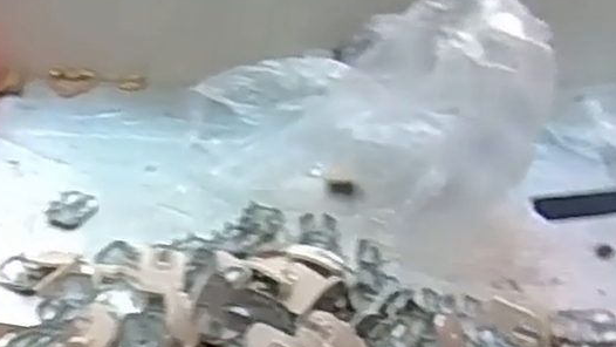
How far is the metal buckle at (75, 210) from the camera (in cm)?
70.6
